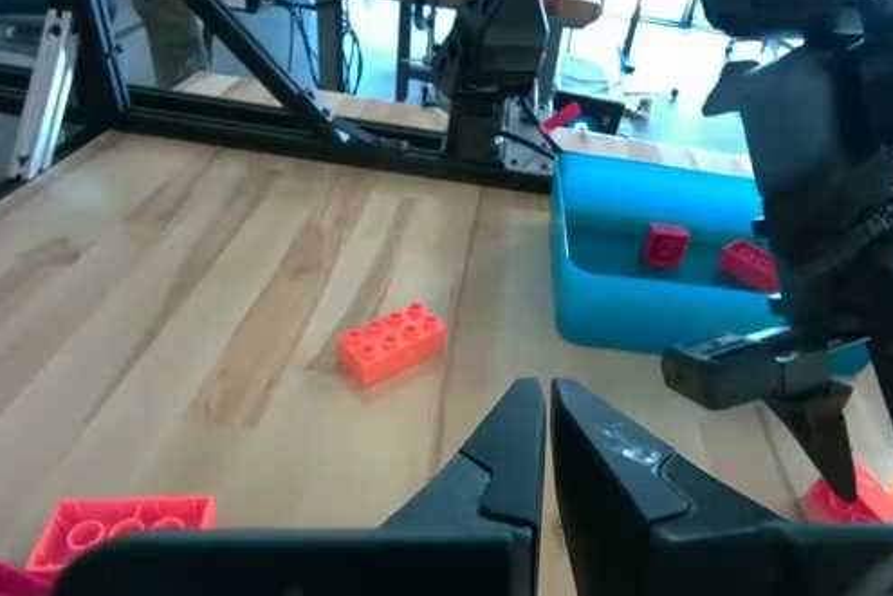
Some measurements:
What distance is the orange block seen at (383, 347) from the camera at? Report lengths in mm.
366 mm.
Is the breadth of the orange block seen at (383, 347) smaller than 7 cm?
Yes.
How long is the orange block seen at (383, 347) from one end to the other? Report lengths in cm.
6.7 cm.
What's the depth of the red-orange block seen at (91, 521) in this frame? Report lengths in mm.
255 mm.
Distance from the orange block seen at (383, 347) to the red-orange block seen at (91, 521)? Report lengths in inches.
6.6 in.
